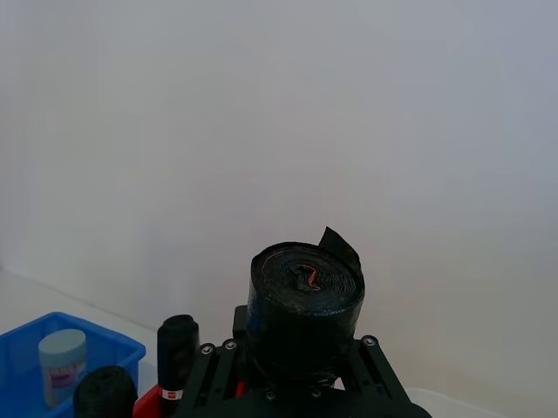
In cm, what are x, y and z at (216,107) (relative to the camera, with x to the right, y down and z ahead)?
(-8.2, -13.6, 45.8)

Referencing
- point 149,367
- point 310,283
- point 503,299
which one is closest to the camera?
point 310,283

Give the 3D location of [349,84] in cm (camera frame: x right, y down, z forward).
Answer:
(7.9, -13.9, 38.1)

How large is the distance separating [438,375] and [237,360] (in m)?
0.355

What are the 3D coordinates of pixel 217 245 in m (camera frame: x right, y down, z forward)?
(-0.087, 0.051, 0.495)

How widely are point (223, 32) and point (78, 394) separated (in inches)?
16.23

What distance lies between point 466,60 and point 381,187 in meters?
0.148

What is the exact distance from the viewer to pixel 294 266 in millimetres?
129

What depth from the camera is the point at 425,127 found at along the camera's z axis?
355mm

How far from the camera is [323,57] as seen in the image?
38.8cm

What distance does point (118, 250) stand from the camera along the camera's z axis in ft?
1.917

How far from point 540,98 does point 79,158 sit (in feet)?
2.102

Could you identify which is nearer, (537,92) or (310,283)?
(310,283)

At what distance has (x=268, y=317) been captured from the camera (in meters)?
0.112

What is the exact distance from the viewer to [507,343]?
356 mm

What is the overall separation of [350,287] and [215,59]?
0.408m

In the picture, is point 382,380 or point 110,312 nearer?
point 382,380

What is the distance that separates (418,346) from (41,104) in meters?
0.706

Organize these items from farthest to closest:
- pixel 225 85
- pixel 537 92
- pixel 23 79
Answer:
1. pixel 23 79
2. pixel 225 85
3. pixel 537 92

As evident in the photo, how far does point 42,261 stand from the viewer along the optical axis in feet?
2.249

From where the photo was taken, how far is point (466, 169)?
345 millimetres

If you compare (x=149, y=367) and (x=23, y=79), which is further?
(x=23, y=79)

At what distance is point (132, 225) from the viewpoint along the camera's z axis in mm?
559
